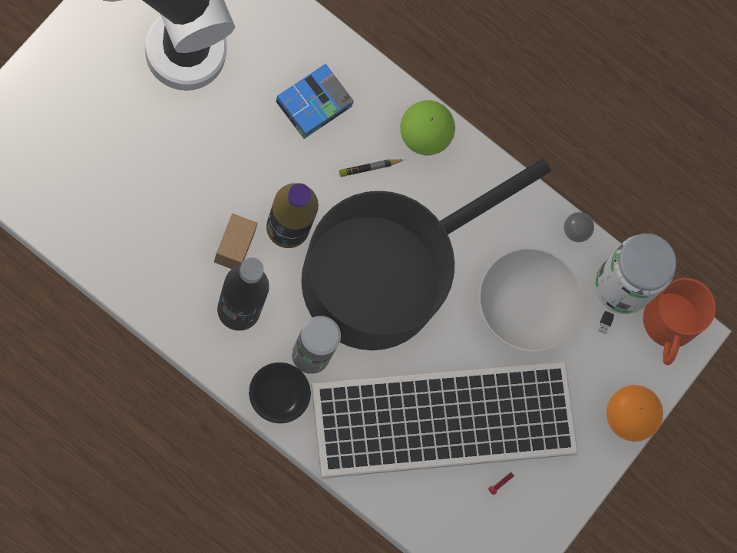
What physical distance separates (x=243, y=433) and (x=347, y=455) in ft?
3.096

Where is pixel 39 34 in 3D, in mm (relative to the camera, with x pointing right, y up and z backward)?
(-463, 341, -3055)

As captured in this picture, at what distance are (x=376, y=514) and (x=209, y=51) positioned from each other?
2.253 feet

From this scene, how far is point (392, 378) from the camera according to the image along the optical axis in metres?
2.988

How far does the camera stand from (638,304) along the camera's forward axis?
9.862ft

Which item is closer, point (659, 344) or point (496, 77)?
point (659, 344)

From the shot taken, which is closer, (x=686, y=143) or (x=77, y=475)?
(x=77, y=475)

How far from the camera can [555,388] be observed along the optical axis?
3.011 metres

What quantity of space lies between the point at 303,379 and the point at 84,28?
590mm

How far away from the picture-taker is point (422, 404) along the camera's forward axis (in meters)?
2.981

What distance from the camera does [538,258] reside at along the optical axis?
9.987 ft

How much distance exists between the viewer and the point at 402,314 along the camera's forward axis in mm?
3022

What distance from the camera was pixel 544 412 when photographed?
300.1 cm

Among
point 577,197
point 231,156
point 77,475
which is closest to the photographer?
point 231,156

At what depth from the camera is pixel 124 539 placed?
380.1 centimetres

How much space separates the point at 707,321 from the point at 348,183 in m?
0.538

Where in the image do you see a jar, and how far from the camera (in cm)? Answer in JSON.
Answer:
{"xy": [636, 273], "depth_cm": 293.1}

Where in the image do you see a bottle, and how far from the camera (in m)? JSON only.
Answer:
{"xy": [243, 295], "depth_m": 2.833}

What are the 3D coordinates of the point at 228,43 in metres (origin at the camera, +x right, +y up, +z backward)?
(-0.199, 0.331, -3.088)
